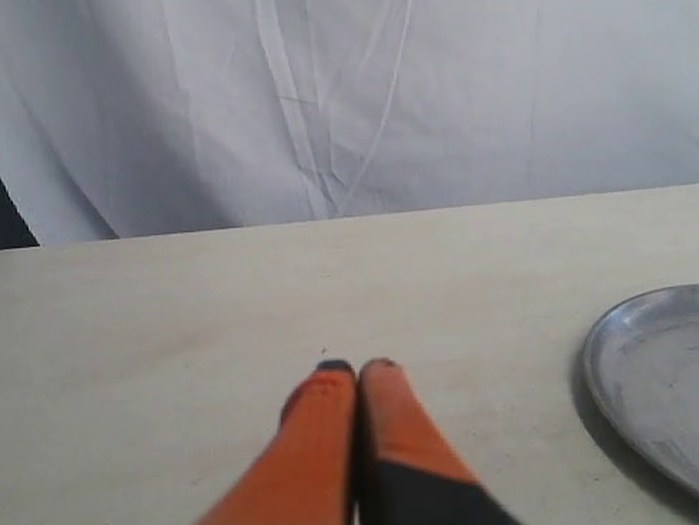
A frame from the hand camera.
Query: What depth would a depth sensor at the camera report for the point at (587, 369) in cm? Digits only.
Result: 44.5
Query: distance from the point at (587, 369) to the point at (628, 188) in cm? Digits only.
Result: 47.1
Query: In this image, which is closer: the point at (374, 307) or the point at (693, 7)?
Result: point at (374, 307)
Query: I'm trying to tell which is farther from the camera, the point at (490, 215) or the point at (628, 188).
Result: point at (628, 188)
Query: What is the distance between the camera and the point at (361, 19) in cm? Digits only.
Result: 70.2
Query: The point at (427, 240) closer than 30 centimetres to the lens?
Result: No
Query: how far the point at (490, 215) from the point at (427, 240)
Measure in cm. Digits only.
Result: 8.7
